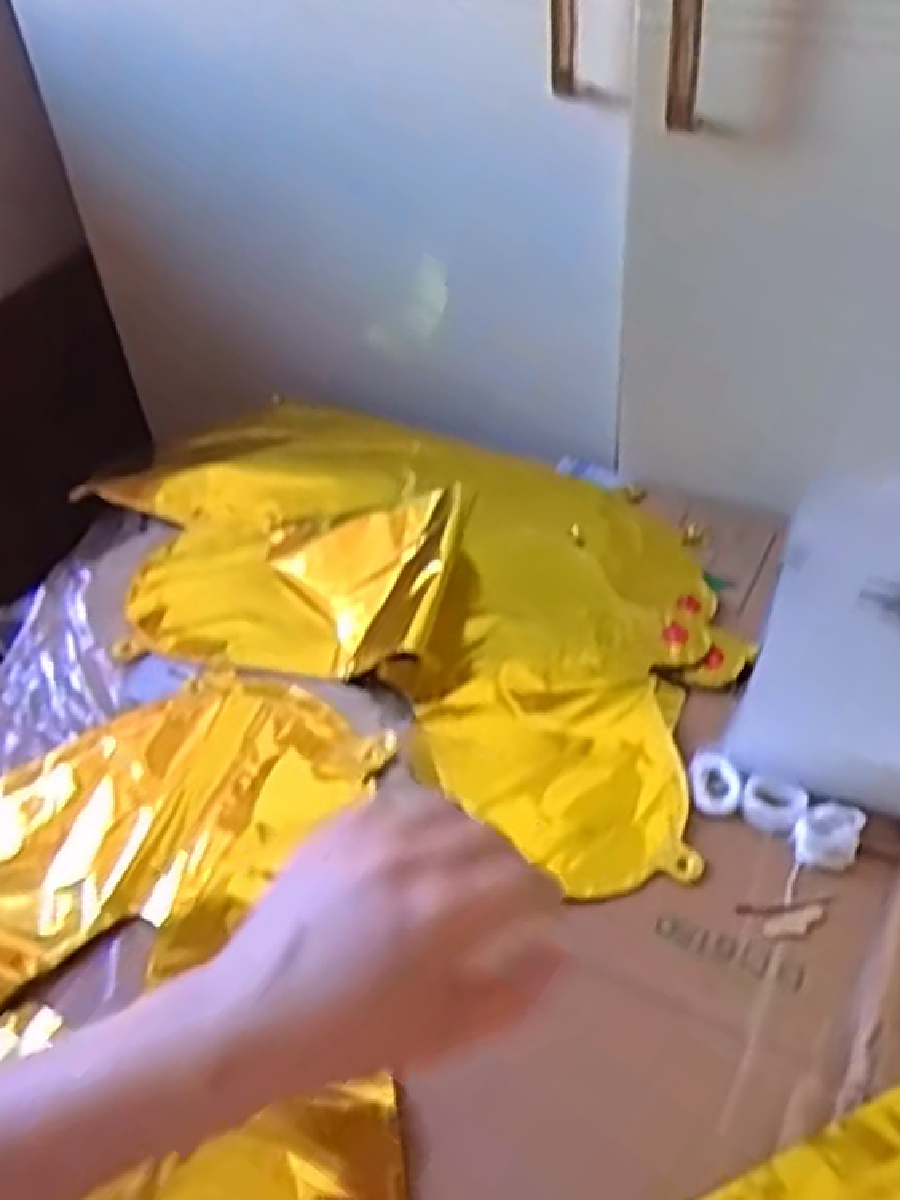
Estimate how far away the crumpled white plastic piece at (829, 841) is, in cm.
50.0
